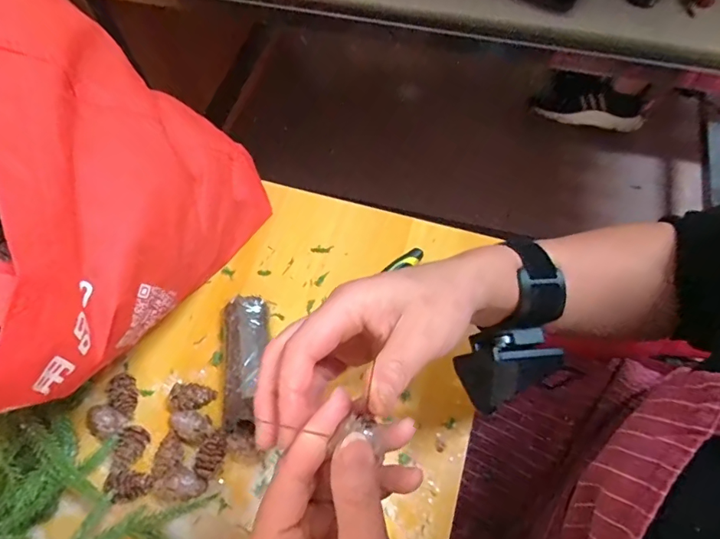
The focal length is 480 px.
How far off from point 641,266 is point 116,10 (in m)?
0.70

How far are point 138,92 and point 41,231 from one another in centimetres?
17.7

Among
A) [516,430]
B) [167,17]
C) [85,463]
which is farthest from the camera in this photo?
[167,17]

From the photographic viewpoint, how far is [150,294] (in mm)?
356

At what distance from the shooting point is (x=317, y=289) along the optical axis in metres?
0.45

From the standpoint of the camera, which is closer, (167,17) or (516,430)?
(516,430)

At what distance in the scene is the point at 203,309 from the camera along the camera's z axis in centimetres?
44.2

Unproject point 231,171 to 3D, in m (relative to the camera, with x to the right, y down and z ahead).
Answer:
(-0.120, -0.091, 0.449)

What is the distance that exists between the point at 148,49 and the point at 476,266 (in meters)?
0.63

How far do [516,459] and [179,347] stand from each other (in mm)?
316

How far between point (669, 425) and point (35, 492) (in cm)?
39.1

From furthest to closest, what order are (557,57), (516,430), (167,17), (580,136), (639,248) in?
1. (580,136)
2. (167,17)
3. (557,57)
4. (516,430)
5. (639,248)

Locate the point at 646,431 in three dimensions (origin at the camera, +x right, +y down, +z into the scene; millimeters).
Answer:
(142, 80, 238)

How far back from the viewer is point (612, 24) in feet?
1.67

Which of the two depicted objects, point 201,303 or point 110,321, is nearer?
point 110,321

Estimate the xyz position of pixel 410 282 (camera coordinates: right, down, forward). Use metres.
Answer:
(0.026, 0.007, 0.243)

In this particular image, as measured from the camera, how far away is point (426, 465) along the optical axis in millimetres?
374

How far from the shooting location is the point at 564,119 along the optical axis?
1111mm

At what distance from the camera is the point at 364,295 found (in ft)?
0.77

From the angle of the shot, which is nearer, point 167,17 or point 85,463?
point 85,463

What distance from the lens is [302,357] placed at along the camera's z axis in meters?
0.22

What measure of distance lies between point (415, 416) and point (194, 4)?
21.90 inches

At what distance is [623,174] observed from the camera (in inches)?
43.17
